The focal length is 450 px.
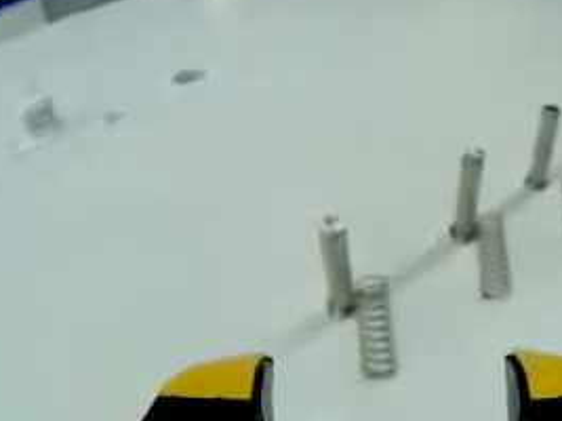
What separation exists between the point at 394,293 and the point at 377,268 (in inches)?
0.78

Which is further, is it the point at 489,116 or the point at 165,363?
the point at 489,116

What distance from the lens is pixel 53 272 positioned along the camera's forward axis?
272 millimetres

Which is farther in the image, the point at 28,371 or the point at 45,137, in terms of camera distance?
the point at 45,137

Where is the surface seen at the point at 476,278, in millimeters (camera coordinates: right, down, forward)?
(102, 39, 219)

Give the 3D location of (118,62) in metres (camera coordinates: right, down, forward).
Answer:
(-0.227, -0.188, 0.554)

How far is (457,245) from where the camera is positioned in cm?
23.8

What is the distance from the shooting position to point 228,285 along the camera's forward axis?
0.810 feet

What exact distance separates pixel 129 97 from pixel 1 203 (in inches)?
7.29

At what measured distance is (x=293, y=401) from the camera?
189 millimetres

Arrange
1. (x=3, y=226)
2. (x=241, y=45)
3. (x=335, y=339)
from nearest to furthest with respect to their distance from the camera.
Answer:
(x=335, y=339) → (x=3, y=226) → (x=241, y=45)

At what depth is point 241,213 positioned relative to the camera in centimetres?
29.1

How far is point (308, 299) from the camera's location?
231 millimetres

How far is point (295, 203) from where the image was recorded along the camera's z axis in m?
0.290

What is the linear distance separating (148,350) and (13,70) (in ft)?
2.080

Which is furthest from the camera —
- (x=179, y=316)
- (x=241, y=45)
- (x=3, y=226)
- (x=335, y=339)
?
(x=241, y=45)

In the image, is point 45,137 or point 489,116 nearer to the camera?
point 489,116

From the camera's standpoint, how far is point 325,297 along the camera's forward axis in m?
0.229

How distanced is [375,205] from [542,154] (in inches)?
4.41

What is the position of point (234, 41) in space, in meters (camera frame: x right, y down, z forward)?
(-0.066, -0.215, 0.548)

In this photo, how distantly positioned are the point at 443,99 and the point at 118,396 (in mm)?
335

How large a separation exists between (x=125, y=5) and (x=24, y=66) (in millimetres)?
302

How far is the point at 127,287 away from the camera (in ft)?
0.837
